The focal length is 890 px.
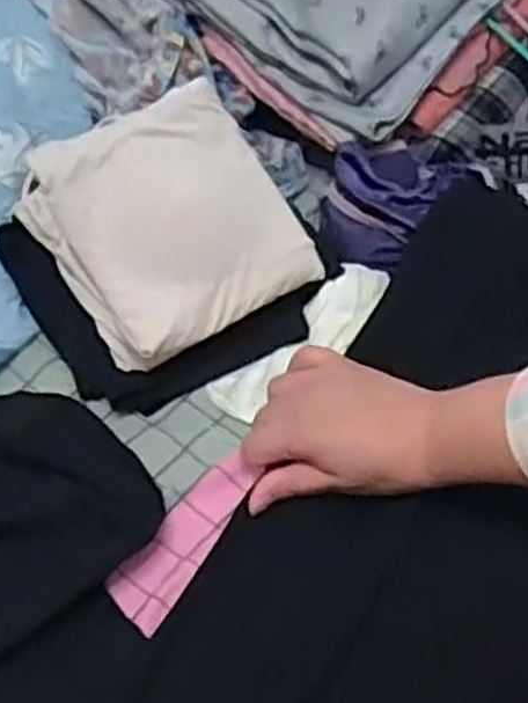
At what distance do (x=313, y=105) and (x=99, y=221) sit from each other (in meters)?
0.206

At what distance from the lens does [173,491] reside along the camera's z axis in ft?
1.904

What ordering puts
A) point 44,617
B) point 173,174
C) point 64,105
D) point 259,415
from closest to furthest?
point 44,617, point 259,415, point 173,174, point 64,105

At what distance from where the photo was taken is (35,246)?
0.641 m

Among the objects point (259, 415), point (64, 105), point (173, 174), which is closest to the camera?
point (259, 415)

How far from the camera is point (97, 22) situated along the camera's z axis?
0.718 metres

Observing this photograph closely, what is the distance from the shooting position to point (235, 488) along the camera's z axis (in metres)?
0.578

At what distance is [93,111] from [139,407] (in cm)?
25.1

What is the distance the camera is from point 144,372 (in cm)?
62.0

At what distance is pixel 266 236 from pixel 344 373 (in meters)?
0.135

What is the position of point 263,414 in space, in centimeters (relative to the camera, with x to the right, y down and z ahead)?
(0.0, 4.1, 57.7)

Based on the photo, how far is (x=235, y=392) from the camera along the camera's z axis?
62.9 cm

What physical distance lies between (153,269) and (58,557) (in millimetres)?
205

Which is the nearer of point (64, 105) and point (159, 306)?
point (159, 306)

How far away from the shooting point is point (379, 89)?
0.692 meters

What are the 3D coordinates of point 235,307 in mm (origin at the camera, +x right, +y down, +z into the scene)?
(-19, -29, 619)

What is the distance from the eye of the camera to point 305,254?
643mm

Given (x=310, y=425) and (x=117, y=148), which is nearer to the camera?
(x=310, y=425)

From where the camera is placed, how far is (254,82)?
741 mm

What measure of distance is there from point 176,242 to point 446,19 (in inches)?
10.93

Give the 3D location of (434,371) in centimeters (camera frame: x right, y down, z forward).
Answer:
(12.0, 1.4, 62.2)

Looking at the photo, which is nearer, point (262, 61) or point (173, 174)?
point (173, 174)

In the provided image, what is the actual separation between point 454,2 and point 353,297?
243 millimetres
